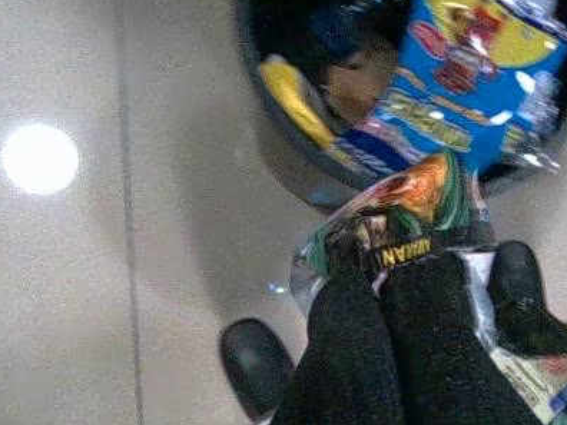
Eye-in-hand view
Quick check: how far is the point at (63, 109) from the crumpled wrapper located at (404, 211) in inches? Round it.
Answer:
23
Quick check: how far is the point at (23, 47) from the point at (391, 248) in inches? Round it.
Answer:
24
Quick check: how far is the point at (338, 308) from the point at (367, 49) in inches? Round it.
Answer:
21
Quick check: how far is the point at (141, 276) from the point at (20, 282) in inches? Round it.
Answer:
5
Check if the point at (367, 49) is closer to camera than the crumpled wrapper located at (404, 211). Reply YES or NO.
Answer:
NO
At what distance from the camera does the point at (141, 276) appear in inches? Round it.
Answer:
24
What distance separates the point at (20, 282) from the camera in inches? Round it.
Answer:
24
What's the extra depth of the point at (23, 47) beyond the point at (391, 248) in inches? Round it.
Answer:
21
